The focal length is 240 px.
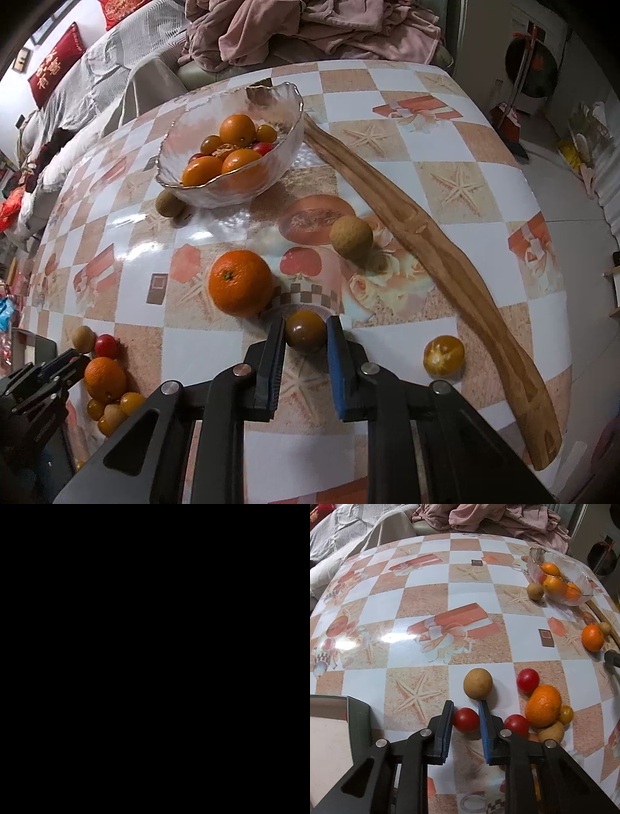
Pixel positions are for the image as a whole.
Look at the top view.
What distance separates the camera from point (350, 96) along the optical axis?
0.703 ft

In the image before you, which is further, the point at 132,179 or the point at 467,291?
the point at 132,179

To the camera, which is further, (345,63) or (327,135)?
(345,63)

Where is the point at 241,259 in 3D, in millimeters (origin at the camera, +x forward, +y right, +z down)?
(125, -34, -3)

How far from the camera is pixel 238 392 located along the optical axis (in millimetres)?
65

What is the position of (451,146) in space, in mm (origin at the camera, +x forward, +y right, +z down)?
(169, 135, -109)

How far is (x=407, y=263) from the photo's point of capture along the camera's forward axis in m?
0.140

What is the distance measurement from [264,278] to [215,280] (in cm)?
2.7

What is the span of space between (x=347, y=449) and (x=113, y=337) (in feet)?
0.625

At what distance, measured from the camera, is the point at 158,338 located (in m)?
0.146

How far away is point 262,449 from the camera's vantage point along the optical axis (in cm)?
11.0

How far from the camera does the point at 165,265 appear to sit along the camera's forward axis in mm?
169

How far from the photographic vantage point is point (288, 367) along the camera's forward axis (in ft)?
0.422

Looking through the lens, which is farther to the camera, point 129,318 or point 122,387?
point 129,318

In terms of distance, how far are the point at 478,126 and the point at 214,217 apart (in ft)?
0.935

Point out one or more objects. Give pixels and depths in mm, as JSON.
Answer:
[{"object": "small dark brownish tomato", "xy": [304, 331], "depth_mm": 108}, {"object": "long wooden tray", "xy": [425, 239], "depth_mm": 132}, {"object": "loose orange mandarin", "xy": [239, 282], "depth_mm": 119}]

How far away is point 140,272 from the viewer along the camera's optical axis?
0.563ft

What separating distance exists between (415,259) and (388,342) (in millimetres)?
55
